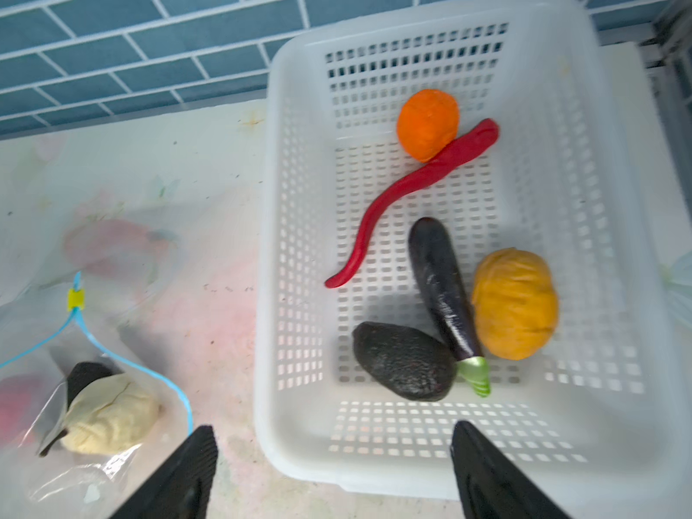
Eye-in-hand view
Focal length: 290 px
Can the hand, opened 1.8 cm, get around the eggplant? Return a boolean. False
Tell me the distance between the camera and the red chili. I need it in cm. About 31.0 cm
